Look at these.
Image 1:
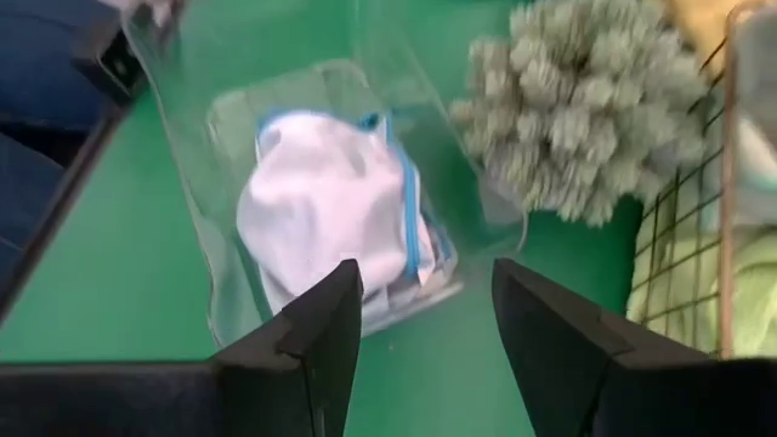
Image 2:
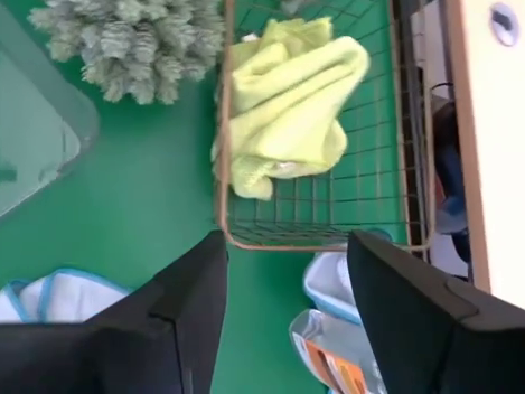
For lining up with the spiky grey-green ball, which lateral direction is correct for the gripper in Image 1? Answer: right
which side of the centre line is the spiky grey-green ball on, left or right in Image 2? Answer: left
